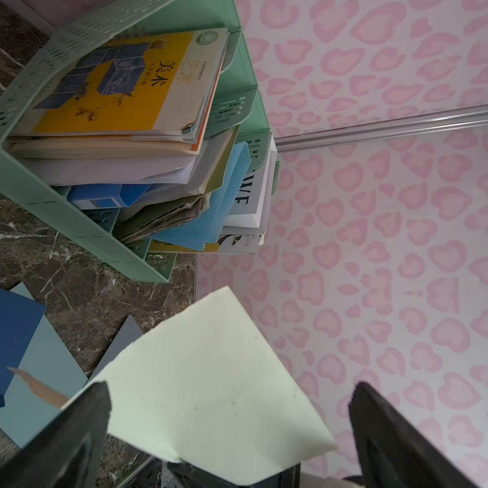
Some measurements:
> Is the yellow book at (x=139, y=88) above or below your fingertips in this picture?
Above.
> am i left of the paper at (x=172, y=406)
Nope.
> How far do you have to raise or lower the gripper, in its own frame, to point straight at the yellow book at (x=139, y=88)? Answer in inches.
up: 4
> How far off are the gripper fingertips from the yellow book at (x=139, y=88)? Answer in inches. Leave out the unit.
13
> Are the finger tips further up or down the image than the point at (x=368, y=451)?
Up.
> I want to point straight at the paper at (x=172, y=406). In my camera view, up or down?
down
